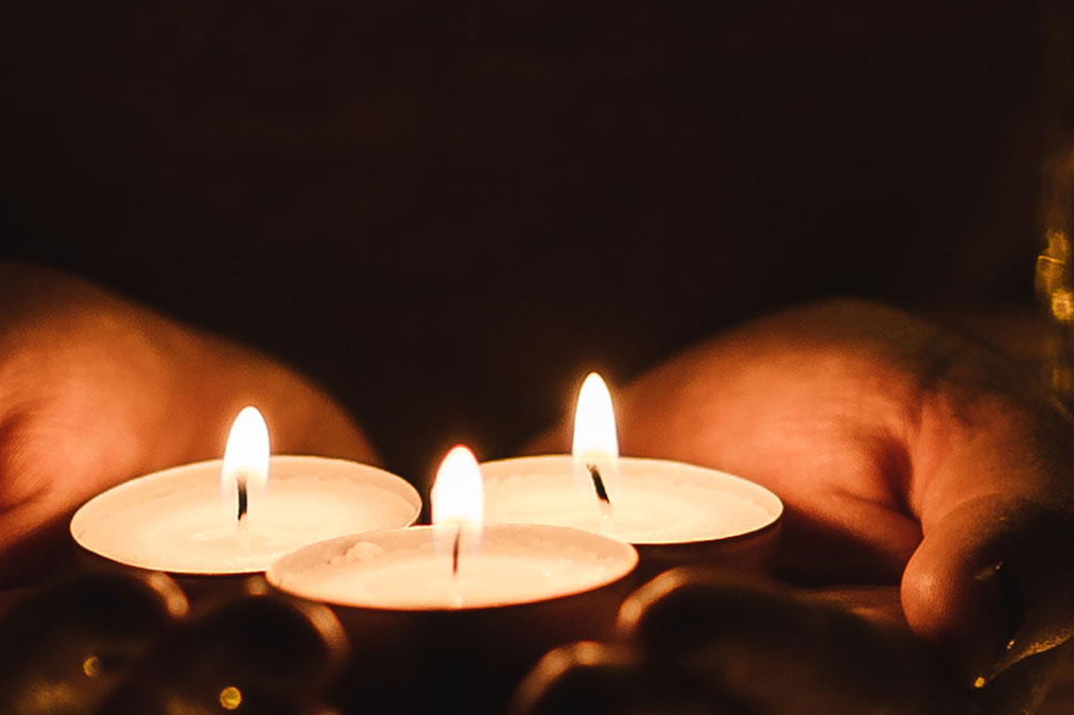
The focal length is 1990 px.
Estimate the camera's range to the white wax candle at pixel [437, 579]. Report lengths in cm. ~20.7 centimeters
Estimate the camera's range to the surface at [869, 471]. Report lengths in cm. ~22.9 centimeters
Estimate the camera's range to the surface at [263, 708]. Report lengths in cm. ~15.8 centimeters
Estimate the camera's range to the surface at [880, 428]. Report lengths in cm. ~22.7 centimeters
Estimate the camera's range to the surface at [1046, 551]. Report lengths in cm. ~17.9 centimeters
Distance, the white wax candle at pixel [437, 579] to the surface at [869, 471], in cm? ~5.6 centimeters
